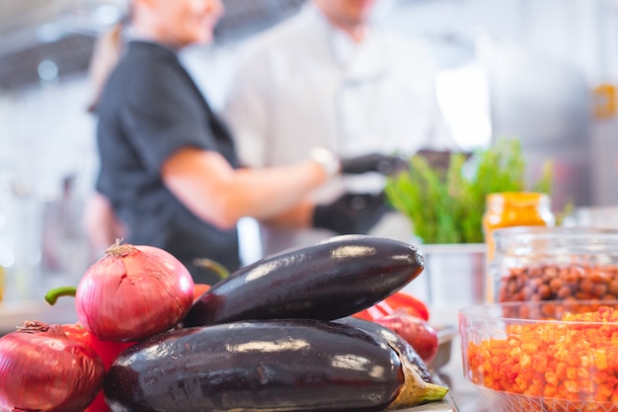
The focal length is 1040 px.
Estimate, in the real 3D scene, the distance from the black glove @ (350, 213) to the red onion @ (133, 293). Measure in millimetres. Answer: about 1253 millimetres
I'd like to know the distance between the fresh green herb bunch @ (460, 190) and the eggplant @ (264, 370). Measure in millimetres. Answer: about 675 millimetres
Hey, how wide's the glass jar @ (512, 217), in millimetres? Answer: about 76 millimetres
